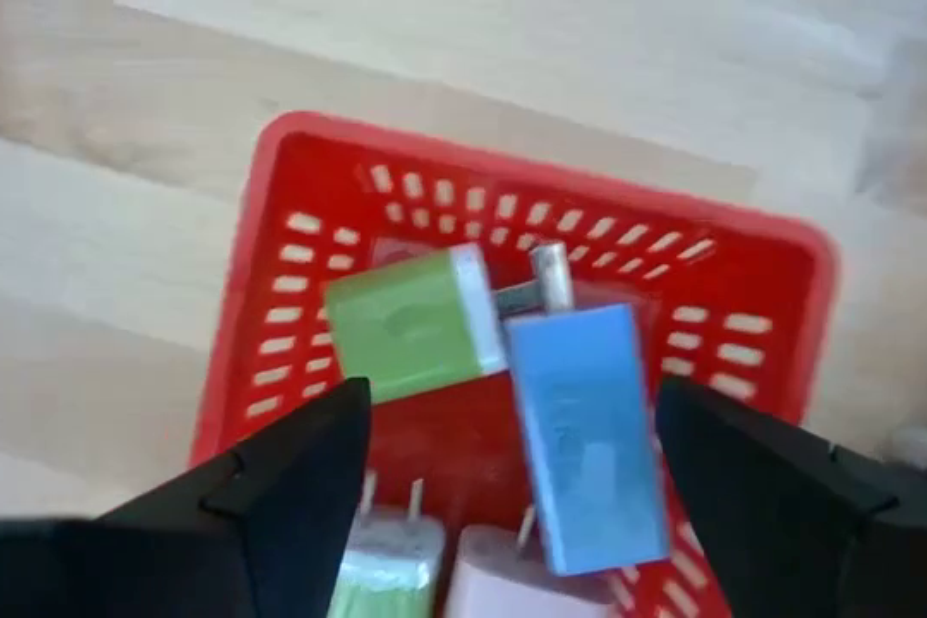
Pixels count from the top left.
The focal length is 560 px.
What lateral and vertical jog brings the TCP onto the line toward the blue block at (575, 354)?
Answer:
0.011 m right, 0.007 m up
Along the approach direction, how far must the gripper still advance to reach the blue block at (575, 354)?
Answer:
approx. 0.007 m
